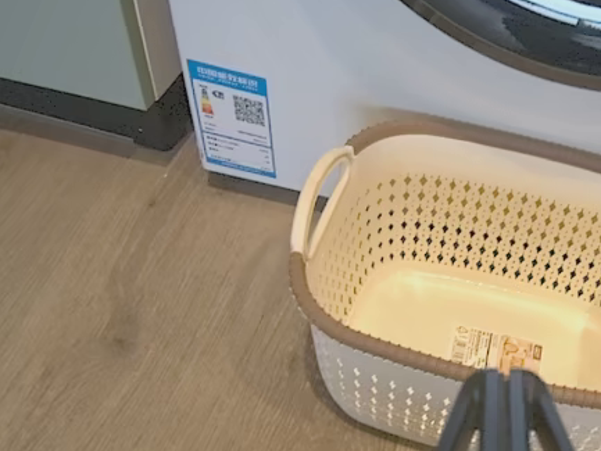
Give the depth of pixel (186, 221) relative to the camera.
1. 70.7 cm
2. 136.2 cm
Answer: 1
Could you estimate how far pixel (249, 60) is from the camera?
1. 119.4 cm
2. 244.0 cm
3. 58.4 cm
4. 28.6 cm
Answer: 3
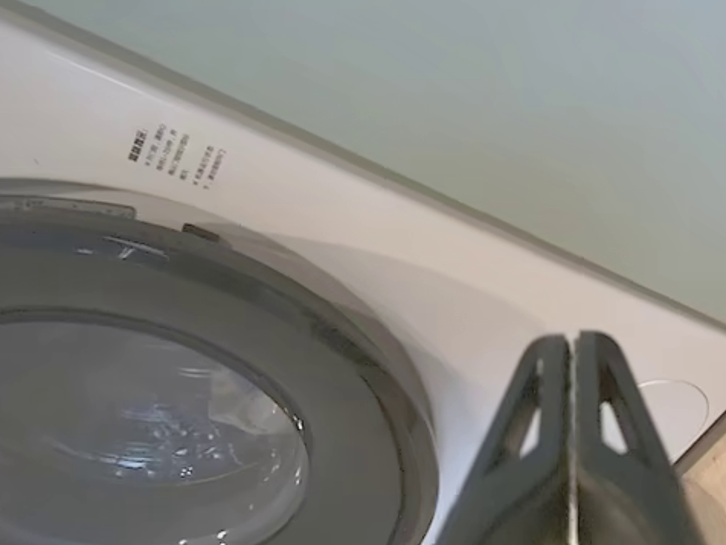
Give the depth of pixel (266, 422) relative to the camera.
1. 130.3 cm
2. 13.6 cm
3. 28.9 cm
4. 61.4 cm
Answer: 4
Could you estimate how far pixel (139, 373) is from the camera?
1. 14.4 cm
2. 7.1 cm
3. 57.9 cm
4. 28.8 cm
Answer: 3
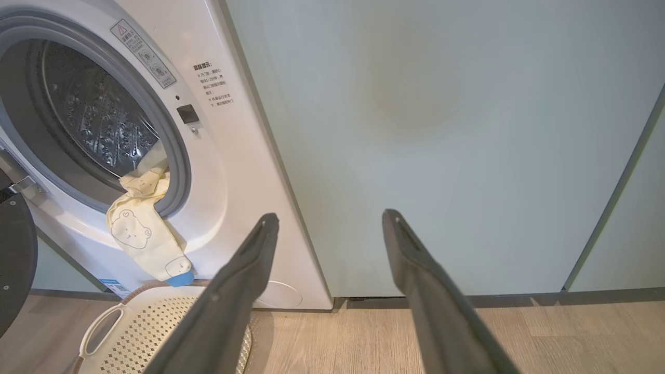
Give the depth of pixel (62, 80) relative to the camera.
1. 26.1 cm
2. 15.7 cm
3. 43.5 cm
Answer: 3
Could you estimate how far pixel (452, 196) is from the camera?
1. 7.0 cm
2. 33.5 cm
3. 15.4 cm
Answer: 2
